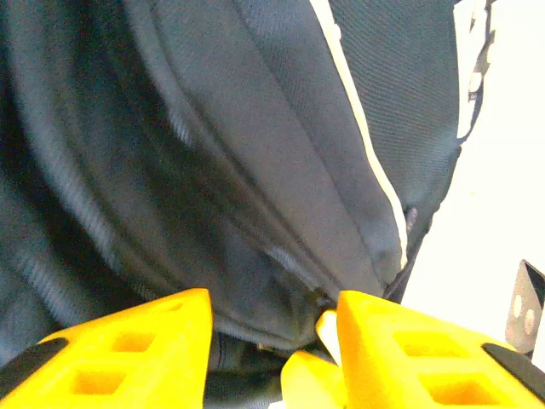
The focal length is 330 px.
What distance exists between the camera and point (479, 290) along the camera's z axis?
0.668 metres

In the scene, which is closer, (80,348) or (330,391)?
(80,348)

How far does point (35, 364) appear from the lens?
0.185 ft

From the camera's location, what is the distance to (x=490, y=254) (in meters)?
0.682

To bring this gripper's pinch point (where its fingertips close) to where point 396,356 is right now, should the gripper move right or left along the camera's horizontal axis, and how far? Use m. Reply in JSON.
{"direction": "right", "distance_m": 0.021}

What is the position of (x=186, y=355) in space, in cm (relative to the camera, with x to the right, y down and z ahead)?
(-1.8, 3.3, 7.2)

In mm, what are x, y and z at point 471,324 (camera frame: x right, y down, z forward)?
(398, 241, 656)

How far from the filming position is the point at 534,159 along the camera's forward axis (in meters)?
0.598

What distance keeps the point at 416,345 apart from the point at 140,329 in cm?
5.9

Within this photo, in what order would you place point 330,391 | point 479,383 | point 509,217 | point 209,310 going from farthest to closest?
1. point 509,217
2. point 330,391
3. point 209,310
4. point 479,383

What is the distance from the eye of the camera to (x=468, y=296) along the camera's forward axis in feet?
2.217

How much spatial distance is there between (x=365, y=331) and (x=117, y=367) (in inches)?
1.88

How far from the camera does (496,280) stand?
658mm

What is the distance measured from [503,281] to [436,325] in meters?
0.731

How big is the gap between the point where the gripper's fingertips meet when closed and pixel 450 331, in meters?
0.045

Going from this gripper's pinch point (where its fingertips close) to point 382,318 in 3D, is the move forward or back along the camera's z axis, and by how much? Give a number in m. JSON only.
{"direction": "back", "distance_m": 0.023}

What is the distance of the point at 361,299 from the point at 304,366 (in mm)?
72

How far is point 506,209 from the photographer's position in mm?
691

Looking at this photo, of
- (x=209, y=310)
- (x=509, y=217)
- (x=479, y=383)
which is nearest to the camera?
(x=479, y=383)

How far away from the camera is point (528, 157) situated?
600mm

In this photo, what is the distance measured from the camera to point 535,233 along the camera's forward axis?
2.124ft

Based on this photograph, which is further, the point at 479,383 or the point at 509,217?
the point at 509,217

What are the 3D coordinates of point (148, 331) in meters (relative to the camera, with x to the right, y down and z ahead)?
(-0.026, 0.027, 0.070)

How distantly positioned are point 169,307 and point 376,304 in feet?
0.163

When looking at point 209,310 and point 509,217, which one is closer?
point 209,310

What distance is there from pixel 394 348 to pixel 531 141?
0.671 meters

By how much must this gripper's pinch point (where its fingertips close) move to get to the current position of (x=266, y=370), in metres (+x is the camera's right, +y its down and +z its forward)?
(-0.003, 0.049, 0.061)
